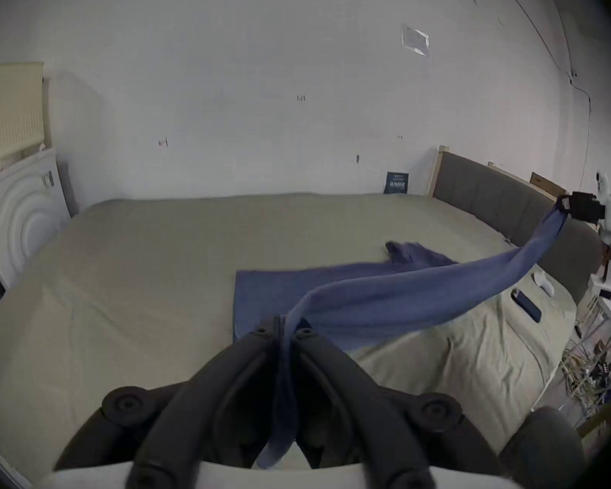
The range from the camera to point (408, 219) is 899 mm.
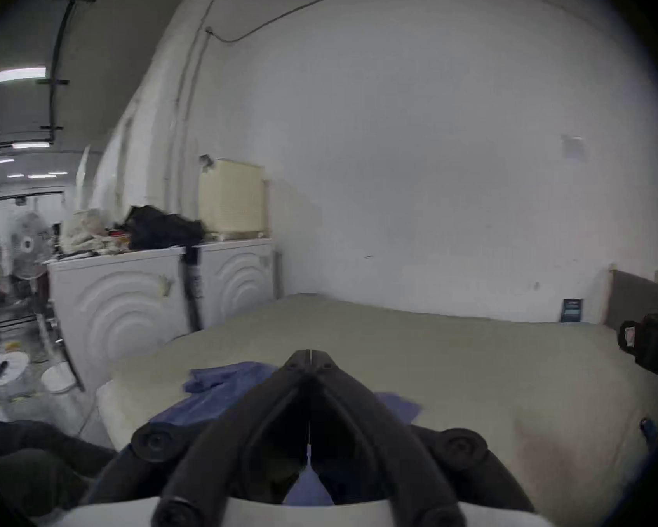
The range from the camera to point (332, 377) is 84 mm.
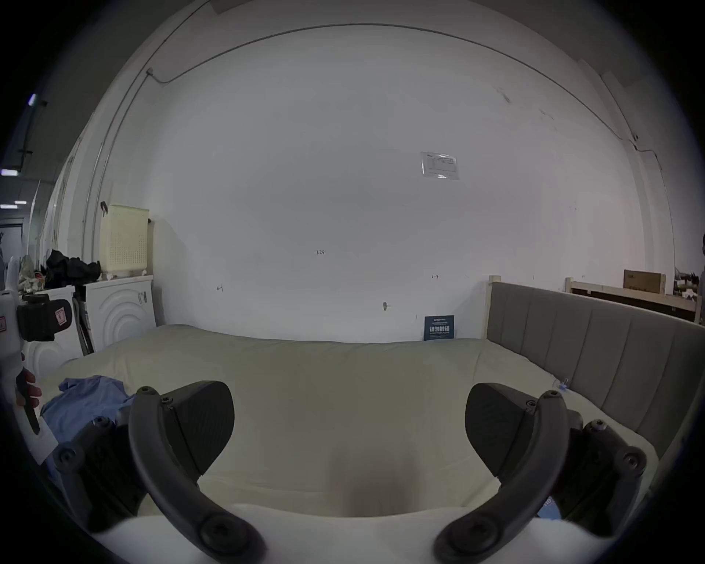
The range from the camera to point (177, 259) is 1122 mm.
